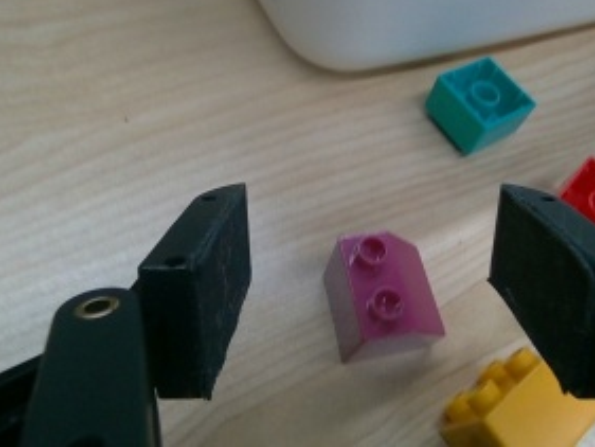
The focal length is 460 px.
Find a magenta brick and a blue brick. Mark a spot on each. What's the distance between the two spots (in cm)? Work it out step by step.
Magenta brick: at (386, 314), depth: about 12.6 cm
Blue brick: at (479, 104), depth: about 19.2 cm
Gap across the image: about 8.5 cm
Depth gap = 19.2 - 12.6 = 6.6 cm
Distance = sqrt(gap across the image^2 + depth gap^2) = sqrt(8.5^2 + 6.6^2) = 10.8 cm
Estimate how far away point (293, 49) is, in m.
0.20
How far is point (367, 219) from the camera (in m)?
0.18
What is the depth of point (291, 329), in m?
0.15
